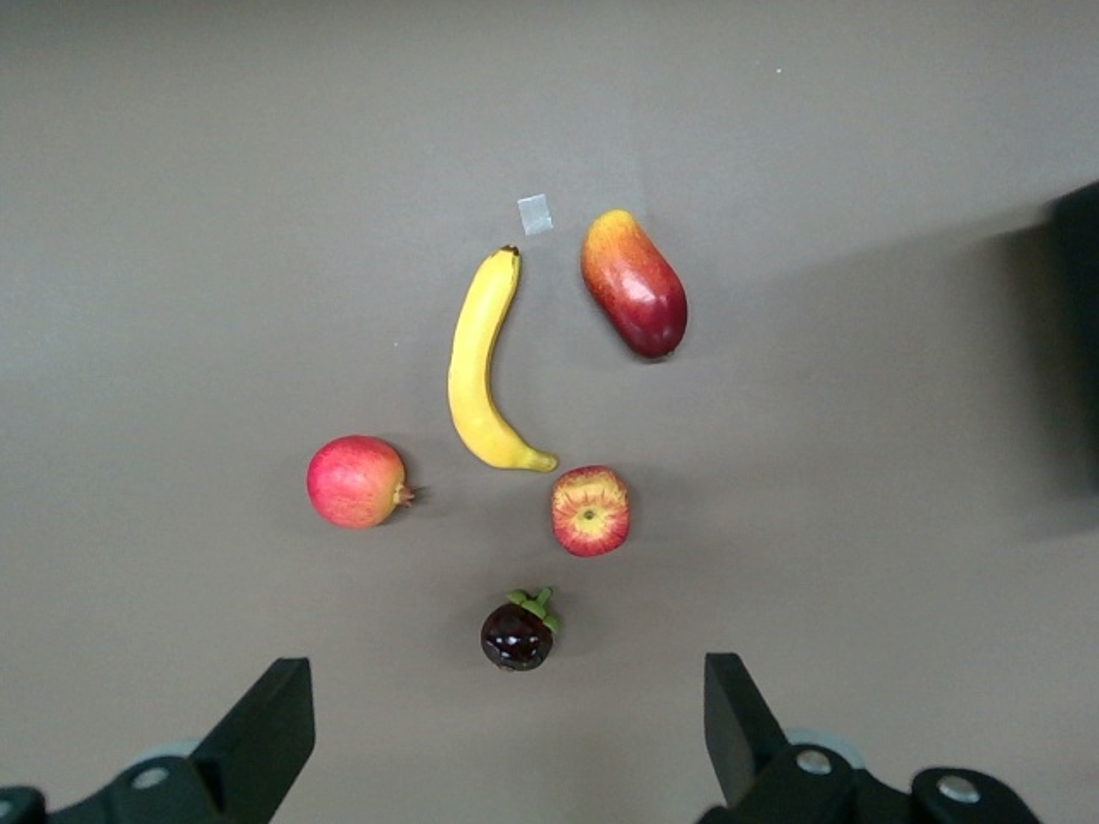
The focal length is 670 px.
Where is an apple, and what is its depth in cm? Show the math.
Pixel: (589, 502)
Edges: (590, 466), (590, 557)
Size in pixels = 557 - 466 = 91 px
True size ≈ 7.4 cm
Depth = focal length × true size / size in pixels = 670 × 7.4 / 91 = 54.5 cm
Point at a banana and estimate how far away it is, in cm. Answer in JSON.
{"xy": [483, 428], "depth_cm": 55.5}
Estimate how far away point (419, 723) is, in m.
0.629
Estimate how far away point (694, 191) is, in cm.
55.1
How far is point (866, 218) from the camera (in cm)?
55.0
